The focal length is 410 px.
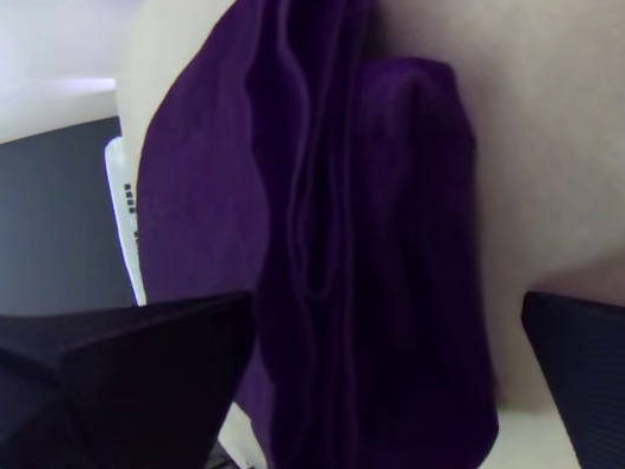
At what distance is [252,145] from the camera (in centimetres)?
9.9

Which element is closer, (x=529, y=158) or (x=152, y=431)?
(x=152, y=431)

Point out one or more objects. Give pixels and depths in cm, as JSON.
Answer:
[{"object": "shirt", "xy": [416, 285], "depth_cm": 11.0}]

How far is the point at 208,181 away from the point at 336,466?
99mm

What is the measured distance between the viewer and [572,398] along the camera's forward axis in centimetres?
7.2

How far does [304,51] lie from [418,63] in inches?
1.11

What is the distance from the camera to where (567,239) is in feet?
0.299

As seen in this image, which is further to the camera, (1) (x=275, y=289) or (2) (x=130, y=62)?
(2) (x=130, y=62)

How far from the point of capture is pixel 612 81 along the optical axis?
68 mm

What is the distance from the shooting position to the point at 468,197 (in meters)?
0.111

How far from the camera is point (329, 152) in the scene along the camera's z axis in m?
0.092

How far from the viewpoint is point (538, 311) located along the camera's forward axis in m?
0.093

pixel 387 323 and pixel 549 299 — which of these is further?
pixel 387 323

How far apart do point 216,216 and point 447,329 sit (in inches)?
3.20

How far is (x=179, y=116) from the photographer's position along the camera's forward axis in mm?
159

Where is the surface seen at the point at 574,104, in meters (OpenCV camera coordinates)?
(0.061, -0.031, 0.078)

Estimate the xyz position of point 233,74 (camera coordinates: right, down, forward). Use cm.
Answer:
(-2.5, -4.7, 11.4)

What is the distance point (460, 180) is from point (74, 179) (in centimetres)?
163.5
